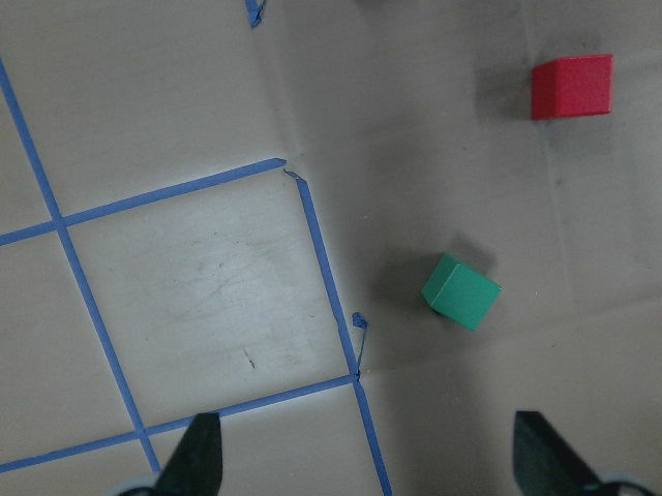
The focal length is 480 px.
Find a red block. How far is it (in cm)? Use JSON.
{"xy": [571, 85], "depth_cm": 40.6}
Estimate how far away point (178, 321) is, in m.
0.491
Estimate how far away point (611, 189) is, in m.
0.473
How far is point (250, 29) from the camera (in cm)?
43.5
